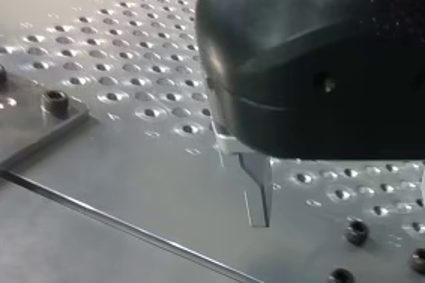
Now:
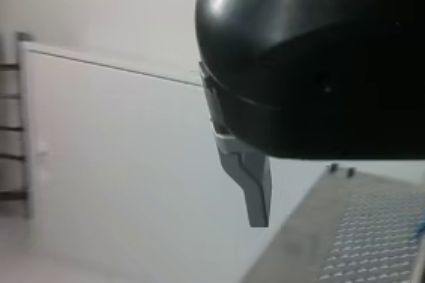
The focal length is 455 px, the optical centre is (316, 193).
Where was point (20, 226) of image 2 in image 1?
out of view
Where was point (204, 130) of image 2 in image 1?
out of view
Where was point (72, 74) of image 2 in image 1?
out of view
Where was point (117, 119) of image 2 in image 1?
out of view
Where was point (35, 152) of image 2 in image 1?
out of view
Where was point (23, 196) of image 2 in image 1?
out of view
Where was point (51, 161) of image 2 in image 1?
out of view
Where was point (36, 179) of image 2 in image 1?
out of view
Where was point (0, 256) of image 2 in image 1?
out of view
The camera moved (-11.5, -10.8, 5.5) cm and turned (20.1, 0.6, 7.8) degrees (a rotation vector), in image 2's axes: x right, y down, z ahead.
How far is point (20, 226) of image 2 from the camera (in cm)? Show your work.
In image 1: out of view, so can't triangulate
Depth by eye ≈ 170.7 cm
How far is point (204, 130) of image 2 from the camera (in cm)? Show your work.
In image 1: out of view, so can't triangulate
Depth by eye ≈ 130.1 cm
